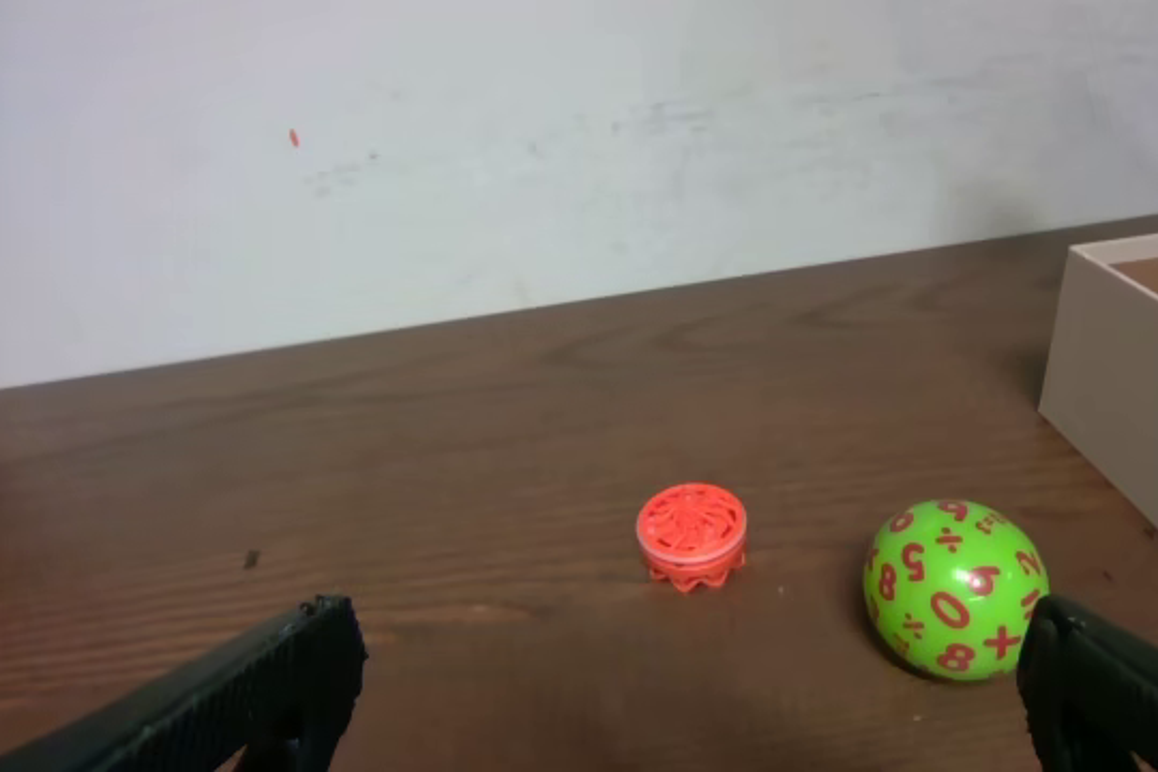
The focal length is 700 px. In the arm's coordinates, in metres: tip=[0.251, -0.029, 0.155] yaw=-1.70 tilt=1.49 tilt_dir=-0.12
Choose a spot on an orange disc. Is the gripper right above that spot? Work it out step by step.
Orange disc: at (689, 524)
Where the gripper would land: below the image
Offset right in the image ≈ -0.009 m
Offset up in the image ≈ 0.179 m
Image right, in the arm's axes = (cos(yaw), sin(yaw)) = (cos(-1.70), sin(-1.70)) = (-0.129, -0.992)
Image up, in the arm's axes = (-sin(yaw), cos(yaw)) = (0.992, -0.129)
Move = offset right × image right + offset up × image up = -0.009 × (-0.129, -0.992) + 0.179 × (0.992, -0.129) = (0.179, -0.014) m
New position = tip + move = (0.251, -0.029) + (0.179, -0.014) = (0.430, -0.043) m
Length of the move = √(0.179² + (-0.014)²) = 0.180 m
Lined up (within 0.02 m)? 0.180 ≥ 0.02, so no
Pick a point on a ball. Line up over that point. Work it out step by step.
Ball: at (957, 580)
Where the gripper would land: below the image
Offset right in the image ≈ 0.084 m
Offset up in the image ≈ 0.104 m
Image right, in the arm's axes = (cos(yaw), sin(yaw)) = (cos(-1.70), sin(-1.70)) = (-0.129, -0.992)
Image up, in the arm's axes = (-sin(yaw), cos(yaw)) = (0.992, -0.129)
Move = offset right × image right + offset up × image up = 0.084 × (-0.129, -0.992) + 0.104 × (0.992, -0.129) = (0.092, -0.097) m
New position = tip + move = (0.251, -0.029) + (0.092, -0.097) = (0.343, -0.126) m
Length of the move = √(0.092² + (-0.097)²) = 0.134 m
Lined up before the move (within 0.02 m)? 0.134 ≥ 0.02, so no
